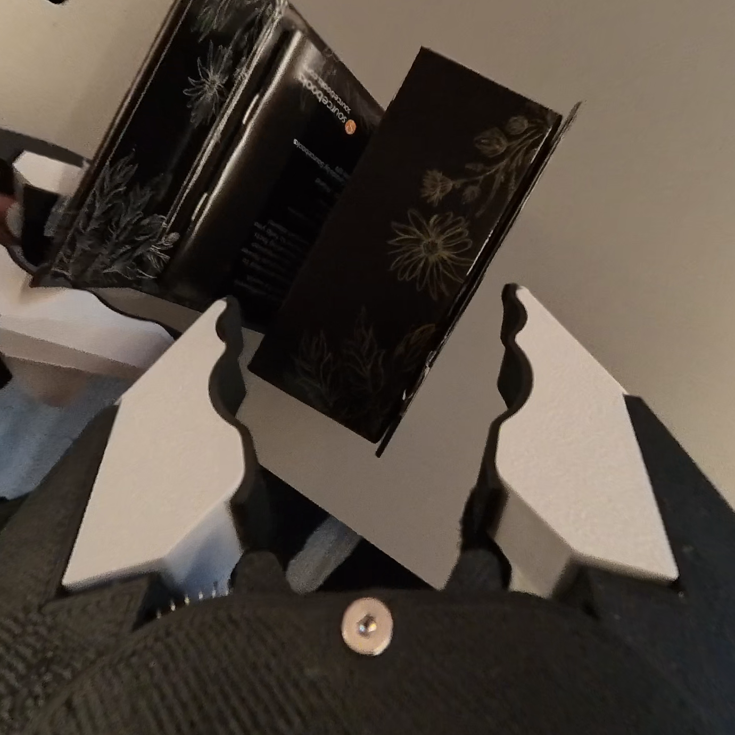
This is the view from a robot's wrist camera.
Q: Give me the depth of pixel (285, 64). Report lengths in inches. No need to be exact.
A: 6 inches
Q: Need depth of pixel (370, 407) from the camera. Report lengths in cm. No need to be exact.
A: 15 centimeters
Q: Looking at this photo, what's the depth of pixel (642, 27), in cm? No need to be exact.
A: 22 centimeters
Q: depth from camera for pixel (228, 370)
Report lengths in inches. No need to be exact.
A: 4 inches
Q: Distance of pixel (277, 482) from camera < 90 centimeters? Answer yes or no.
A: yes
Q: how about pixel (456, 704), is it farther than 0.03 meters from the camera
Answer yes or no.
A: yes
